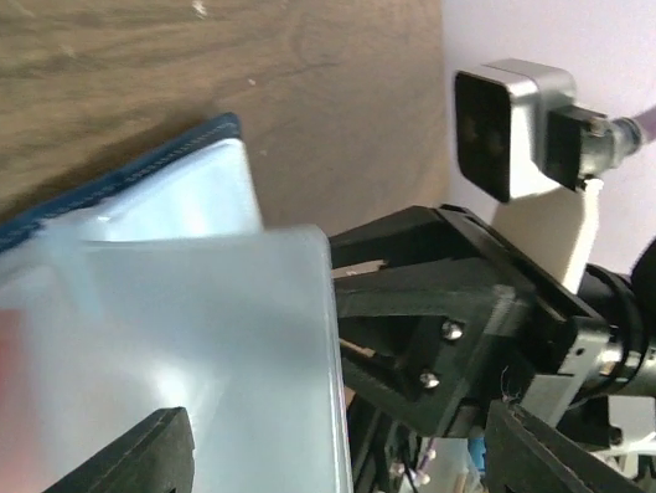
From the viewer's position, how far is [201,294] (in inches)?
4.59

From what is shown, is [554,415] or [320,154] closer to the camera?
[554,415]

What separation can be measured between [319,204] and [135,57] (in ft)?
0.427

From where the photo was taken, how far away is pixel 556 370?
151 millimetres

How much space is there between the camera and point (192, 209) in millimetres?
146

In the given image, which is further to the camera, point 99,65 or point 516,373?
point 516,373

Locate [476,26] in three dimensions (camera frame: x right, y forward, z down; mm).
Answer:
(172, 560, -253)

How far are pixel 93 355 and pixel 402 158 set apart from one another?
0.321m

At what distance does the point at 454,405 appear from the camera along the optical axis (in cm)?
16.9

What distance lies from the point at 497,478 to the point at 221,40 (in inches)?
6.27

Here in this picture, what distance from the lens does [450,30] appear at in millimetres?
571

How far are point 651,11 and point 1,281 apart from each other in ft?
2.042

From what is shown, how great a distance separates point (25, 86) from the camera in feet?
0.355

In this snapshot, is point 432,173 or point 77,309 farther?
point 432,173

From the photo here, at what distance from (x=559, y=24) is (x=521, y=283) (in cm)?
49.1

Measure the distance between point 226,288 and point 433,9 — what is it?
46.3cm

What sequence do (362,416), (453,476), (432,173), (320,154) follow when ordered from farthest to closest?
(453,476)
(432,173)
(362,416)
(320,154)

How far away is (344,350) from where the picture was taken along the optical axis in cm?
17.5

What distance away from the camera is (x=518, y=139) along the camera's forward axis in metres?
0.155

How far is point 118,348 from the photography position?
0.117 metres

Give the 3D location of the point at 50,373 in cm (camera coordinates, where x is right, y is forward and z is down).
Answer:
(-6.2, 10.9, 2.8)

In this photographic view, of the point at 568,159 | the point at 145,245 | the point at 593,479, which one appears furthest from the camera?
the point at 568,159

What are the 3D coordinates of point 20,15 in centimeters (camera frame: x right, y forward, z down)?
(-6.7, 10.7, -5.0)
